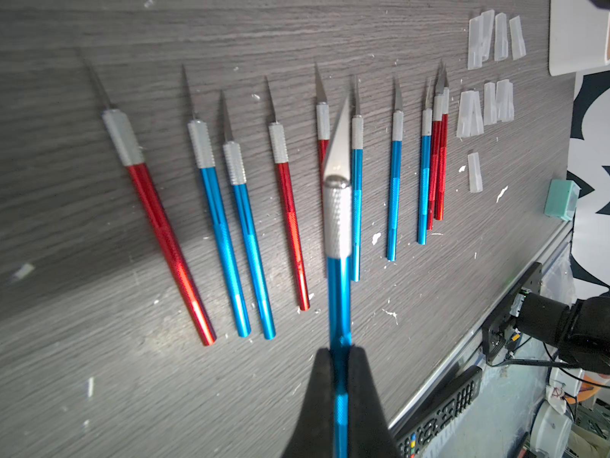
<question>Taking the blue carving knife at [337, 222] as the reference, how far behind it is the spot at pixel [134, 137] in depth? Give it in cm. Leave out the unit.</question>
<answer>4.5</answer>
<question>depth of the dark wood-grain table at [61, 376]
Give it in cm. Leave out the unit.</question>
<answer>12.6</answer>
<question>Along the viewing direction, how far away is the spot at pixel [119, 180]? Give it in cm. Leave out the unit.</question>
<answer>12.2</answer>
<question>Say the depth of the spot at pixel [226, 288]. Give it in cm. Leave out the unit.</question>
<answer>15.4</answer>
<question>What's the distance from my viewpoint to the spot at pixel [183, 416]? Give it in cm. Leave out the unit.</question>
<answer>15.7</answer>
<question>What depth would a depth sensor at the camera report for the spot at pixel [50, 219]? Give it in cm. Leave out the unit.</question>
<answer>11.4</answer>
<question>Measure the straight-line distance from the dark wood-grain table at [61, 376] to the spot at pixel [85, 154]. Give it in cm. Leave out the unit.</question>
<answer>9.0</answer>
<question>Range to the spot at pixel [226, 65]? Give it in cm. Leave out the unit.</question>
<answer>13.1</answer>
